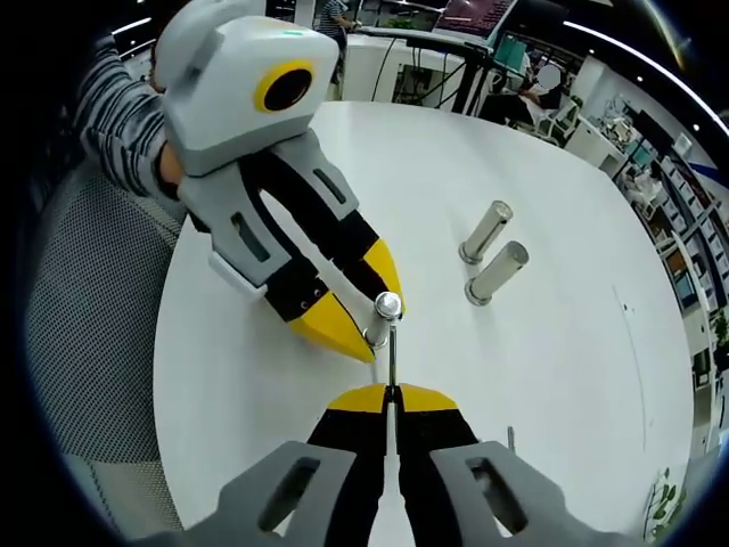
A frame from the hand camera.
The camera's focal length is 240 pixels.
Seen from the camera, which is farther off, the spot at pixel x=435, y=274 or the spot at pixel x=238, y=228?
spot at pixel x=435, y=274
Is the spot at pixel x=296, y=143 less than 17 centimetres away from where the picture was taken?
Yes
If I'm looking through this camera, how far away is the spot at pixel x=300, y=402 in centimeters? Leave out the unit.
14.0
